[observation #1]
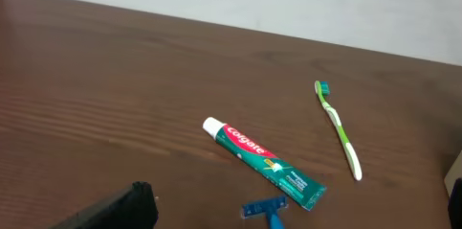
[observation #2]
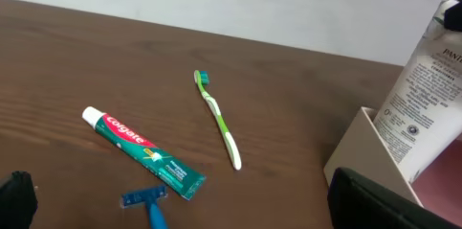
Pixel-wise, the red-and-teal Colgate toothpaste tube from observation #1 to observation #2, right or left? Left.
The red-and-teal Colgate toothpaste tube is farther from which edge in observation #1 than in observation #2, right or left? Left.
